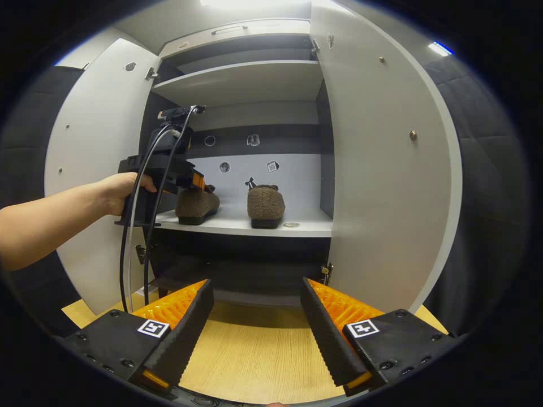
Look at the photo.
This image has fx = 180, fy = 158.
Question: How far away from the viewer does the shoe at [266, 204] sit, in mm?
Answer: 353mm

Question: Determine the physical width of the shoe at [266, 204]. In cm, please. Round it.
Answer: 8cm

